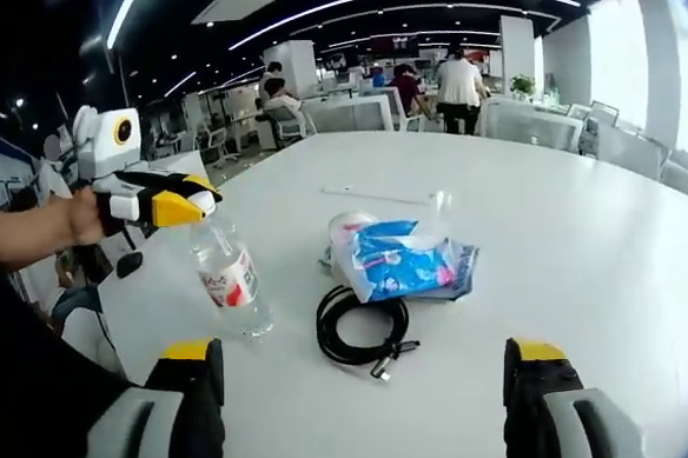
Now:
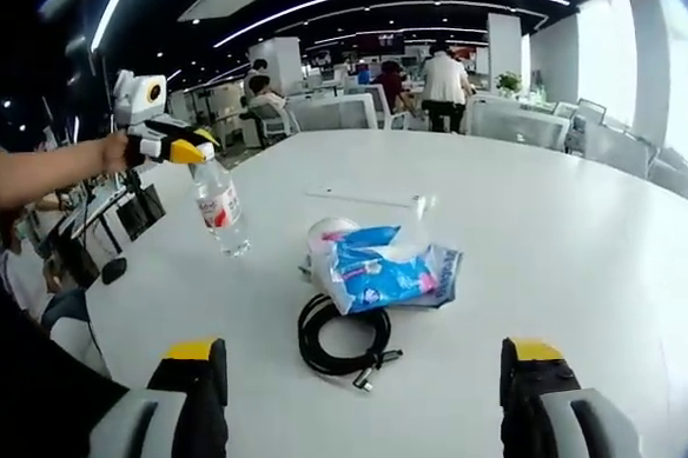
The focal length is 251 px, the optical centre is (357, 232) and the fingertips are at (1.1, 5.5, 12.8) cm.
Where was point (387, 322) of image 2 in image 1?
[404, 312]
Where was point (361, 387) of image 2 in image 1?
[377, 377]
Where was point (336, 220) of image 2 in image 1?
[355, 214]
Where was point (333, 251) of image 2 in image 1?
[355, 240]
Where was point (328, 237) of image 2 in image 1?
[349, 227]
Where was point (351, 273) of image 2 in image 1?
[372, 263]
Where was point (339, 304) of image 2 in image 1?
[360, 292]
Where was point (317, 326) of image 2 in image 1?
[335, 317]
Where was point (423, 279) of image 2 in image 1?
[441, 272]
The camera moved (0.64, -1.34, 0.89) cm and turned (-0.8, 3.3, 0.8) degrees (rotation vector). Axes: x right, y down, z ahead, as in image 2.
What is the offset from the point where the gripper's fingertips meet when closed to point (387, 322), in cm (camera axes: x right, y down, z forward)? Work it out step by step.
Match in image 1: (404, 312)
Lens distortion: small
Without the rotation = (404, 312) rotated by (0.8, -3.3, -0.8) degrees = (390, 307)
Disparity in y = 307 − 322 = -15 px
Pixels from centre = 307 − 232 = 75 px
Depth = (focal length × move down − pixels from centre × move ahead) ÷ disparity = (251 × (-1.34) − 75 × 0.89) ÷ (-15) = (-336.34 − 66.75) ÷ (-15) = -403.09 ÷ (-15) = 26.9 cm
Right of the camera ≈ 3.3 cm
Down from the camera ≈ 10.2 cm
From the fingertips = (right, down, depth) − fingertips = (3.3, 10.2, 26.9) − (1.1, 5.5, 12.8) = (2.2, 4.7, 14.1) cm
Between the fingers? no
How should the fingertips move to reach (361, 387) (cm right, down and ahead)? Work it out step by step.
Match in image 1: (377, 377)
Lens distortion: too large to triangulate
Depth ≈ 21.5 cm
Right of the camera ≈ 0.3 cm
Down from the camera ≈ 15.6 cm
From the fingertips = (right, down, depth) − fingertips = (0.3, 15.6, 21.5) − (1.1, 5.5, 12.8) = (-0.8, 10.1, 8.7) cm
Between the fingers? no
